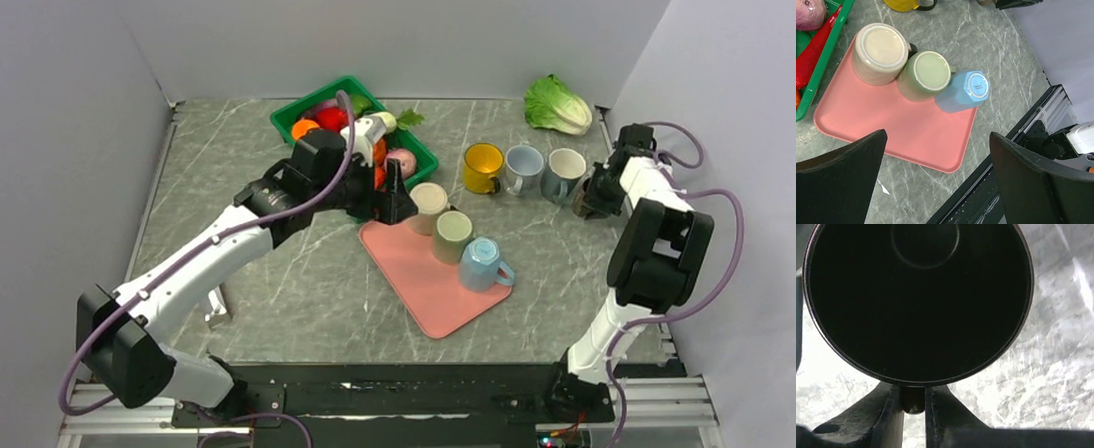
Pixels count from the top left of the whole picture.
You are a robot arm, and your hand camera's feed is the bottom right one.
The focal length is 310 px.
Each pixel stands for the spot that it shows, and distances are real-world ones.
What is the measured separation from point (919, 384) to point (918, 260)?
6.2 centimetres

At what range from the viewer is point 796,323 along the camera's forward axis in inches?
5.60

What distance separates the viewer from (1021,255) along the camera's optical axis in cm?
9.7

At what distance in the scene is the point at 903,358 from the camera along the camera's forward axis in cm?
11.3

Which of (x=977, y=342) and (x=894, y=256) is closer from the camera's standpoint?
(x=977, y=342)

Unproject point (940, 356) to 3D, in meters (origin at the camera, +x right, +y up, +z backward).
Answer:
(-0.002, -0.008, -0.115)

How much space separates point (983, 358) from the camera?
4.13 inches

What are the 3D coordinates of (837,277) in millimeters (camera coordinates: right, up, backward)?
(-38, 20, -107)

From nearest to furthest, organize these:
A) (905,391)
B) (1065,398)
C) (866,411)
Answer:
(866,411), (905,391), (1065,398)

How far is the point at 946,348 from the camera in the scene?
0.12m

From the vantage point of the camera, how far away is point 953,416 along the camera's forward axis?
0.08m

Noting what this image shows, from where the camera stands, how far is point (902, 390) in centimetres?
11.0

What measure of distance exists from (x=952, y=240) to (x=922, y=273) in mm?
20

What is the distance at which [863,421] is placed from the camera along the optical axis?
0.259 feet

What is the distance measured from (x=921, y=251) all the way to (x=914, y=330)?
0.04 metres

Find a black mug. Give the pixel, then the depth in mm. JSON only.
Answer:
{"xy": [919, 274], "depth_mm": 141}

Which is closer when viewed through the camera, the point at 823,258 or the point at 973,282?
the point at 823,258

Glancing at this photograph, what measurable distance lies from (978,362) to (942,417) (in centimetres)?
2.7
